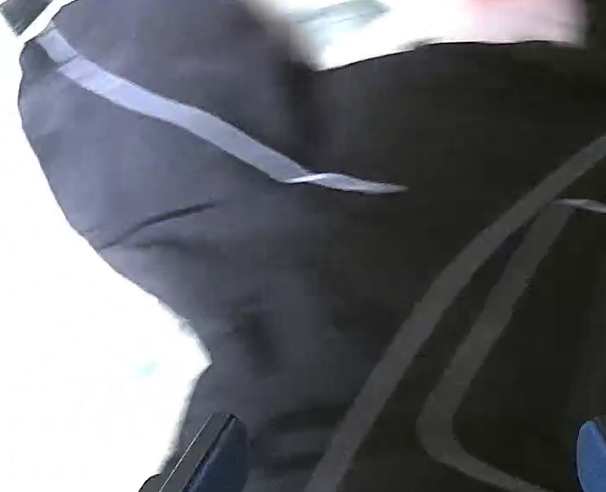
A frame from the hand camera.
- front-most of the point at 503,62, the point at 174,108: point at 174,108
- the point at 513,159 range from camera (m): 0.297
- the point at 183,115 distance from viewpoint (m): 0.287
